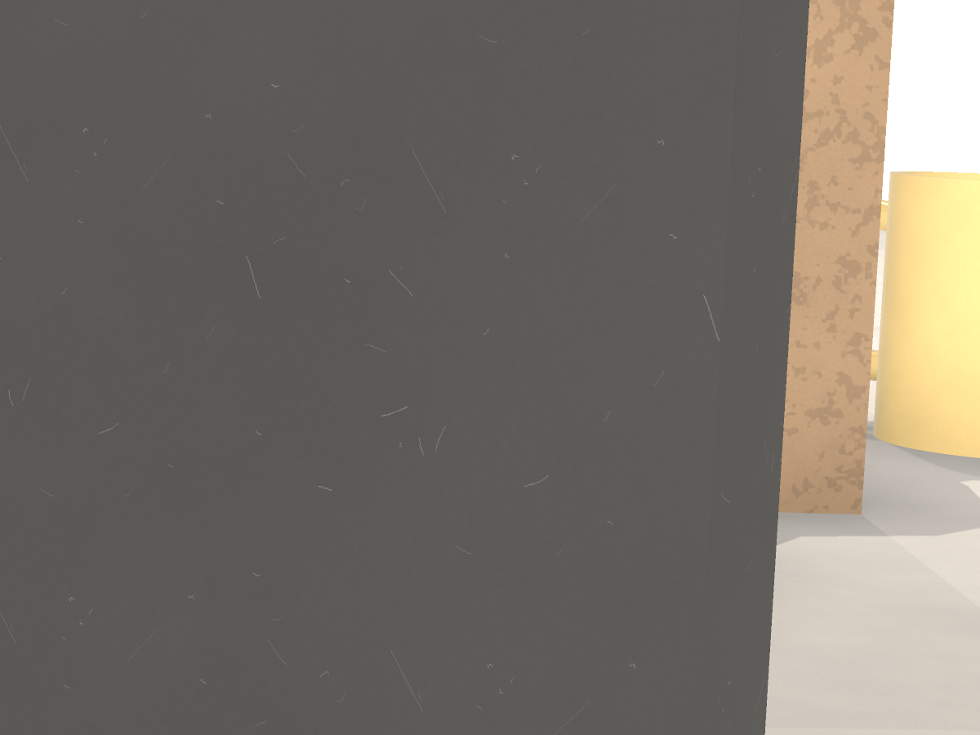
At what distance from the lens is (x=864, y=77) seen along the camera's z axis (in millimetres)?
649

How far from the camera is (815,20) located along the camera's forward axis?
645mm

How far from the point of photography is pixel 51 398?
11.21 inches

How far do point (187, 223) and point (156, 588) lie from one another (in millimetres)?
40

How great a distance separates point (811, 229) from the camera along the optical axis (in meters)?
0.651

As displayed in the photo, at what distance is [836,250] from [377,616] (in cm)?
40.1

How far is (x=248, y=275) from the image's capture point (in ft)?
0.893

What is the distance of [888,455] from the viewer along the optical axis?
2.540ft

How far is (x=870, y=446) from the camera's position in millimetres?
792

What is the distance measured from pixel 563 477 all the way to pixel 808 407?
1.332 feet

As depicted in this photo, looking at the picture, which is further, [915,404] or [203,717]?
[915,404]

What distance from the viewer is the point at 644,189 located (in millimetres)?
251

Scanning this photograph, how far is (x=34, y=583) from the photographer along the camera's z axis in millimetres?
288

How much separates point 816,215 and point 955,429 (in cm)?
15.3

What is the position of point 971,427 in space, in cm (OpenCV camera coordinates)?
(14.6, 1.8, 77.8)

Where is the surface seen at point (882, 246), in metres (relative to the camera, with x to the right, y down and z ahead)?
(0.287, -0.089, 1.872)

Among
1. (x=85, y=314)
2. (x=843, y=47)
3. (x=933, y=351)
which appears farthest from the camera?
(x=933, y=351)

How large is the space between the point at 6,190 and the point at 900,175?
21.41 inches

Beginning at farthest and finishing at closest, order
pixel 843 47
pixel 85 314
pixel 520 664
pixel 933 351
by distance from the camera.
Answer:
1. pixel 933 351
2. pixel 843 47
3. pixel 85 314
4. pixel 520 664

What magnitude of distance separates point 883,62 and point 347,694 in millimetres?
410

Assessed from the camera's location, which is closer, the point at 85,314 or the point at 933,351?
the point at 85,314

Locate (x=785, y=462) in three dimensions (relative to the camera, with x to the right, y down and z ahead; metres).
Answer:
(0.076, 0.024, 0.658)

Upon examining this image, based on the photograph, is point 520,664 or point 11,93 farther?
point 11,93
